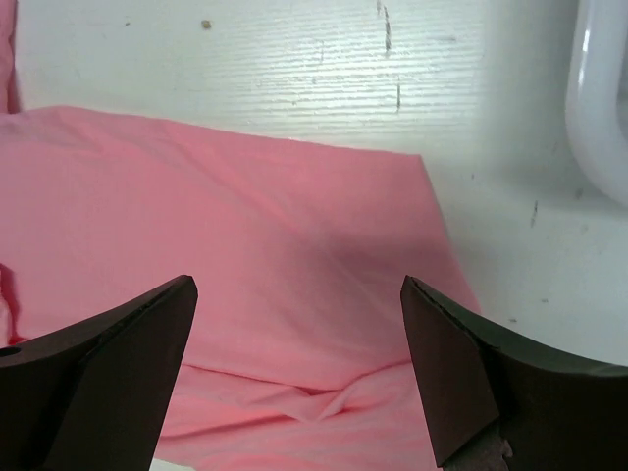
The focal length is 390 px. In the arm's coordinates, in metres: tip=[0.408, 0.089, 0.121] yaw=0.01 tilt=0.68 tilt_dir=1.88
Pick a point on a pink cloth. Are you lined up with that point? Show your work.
Pink cloth: at (297, 237)
Where the gripper would land, going straight down: (343, 227)
Gap right in the image ≈ -0.031 m
Gap up in the image ≈ -0.009 m
Image right, in the arm's axes = (cos(yaw), sin(yaw)) = (cos(0.01), sin(0.01)) = (1.000, 0.010)
Image up, in the arm's axes = (-sin(yaw), cos(yaw)) = (-0.010, 1.000)
Move = gap right × image right + gap up × image up = -0.031 × (1.000, 0.010) + (-0.009) × (-0.010, 1.000) = (-0.031, -0.009) m
Target = tip + move = (0.408, 0.089) + (-0.031, -0.009) = (0.377, 0.080) m
Length of the move = √((-0.031)² + (-0.009)²) = 0.032 m
Lined up (within 0.02 m)? 0.032 ≥ 0.02, so no
